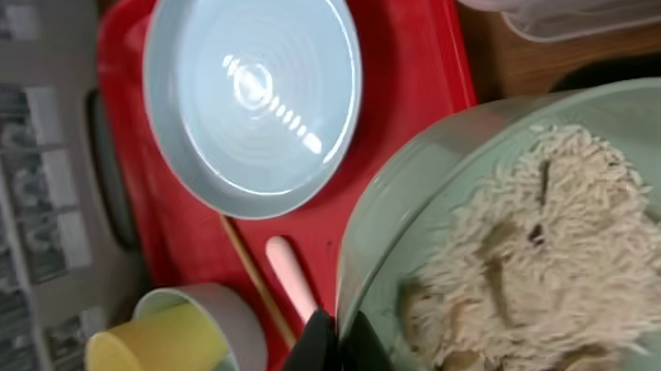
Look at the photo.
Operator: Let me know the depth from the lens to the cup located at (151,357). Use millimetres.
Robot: 283
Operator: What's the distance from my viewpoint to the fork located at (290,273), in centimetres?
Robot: 29.6
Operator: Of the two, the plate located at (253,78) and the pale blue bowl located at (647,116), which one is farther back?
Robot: plate
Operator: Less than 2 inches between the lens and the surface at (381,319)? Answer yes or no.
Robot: no
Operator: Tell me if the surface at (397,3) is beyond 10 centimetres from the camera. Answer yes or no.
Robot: yes
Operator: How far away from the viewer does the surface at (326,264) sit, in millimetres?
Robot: 290
